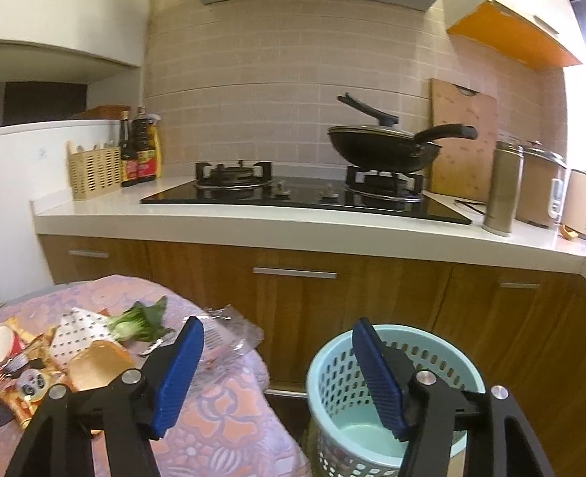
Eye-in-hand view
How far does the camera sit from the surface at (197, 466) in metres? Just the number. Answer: 0.157
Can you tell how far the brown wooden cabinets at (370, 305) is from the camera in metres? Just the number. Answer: 0.492
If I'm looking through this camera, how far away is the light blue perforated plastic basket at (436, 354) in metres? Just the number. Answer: 0.396
